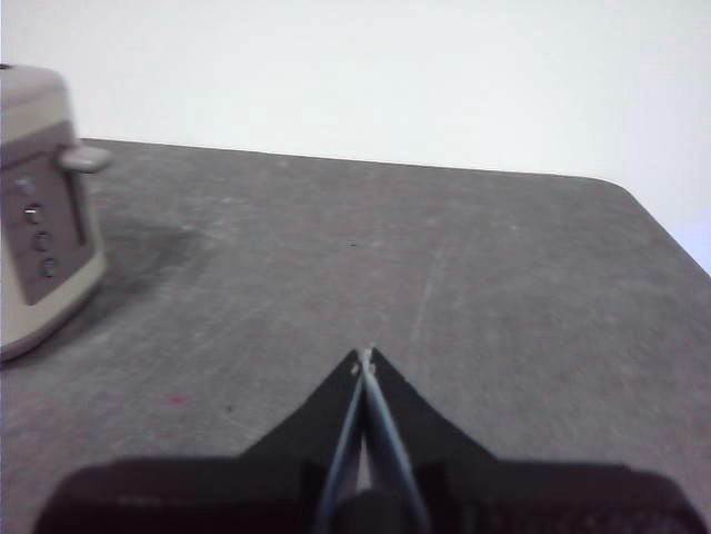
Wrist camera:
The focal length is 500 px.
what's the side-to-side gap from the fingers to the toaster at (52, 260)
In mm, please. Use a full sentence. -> The lateral shift required before the jaws line up with the toaster is 220 millimeters left.
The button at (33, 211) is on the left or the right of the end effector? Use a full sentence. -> Measured against the claw, the button at (33, 211) lies left.
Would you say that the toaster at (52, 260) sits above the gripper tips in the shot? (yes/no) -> Yes.
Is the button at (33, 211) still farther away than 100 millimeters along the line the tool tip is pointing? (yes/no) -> yes
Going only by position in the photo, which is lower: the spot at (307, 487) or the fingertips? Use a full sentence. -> The spot at (307, 487) is lower in the photo.
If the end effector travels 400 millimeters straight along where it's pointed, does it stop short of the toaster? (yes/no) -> no
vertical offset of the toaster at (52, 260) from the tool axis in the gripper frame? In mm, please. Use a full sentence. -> For the arm to point straight at the toaster at (52, 260), its up/down shift in the tool frame is 53 millimeters down.
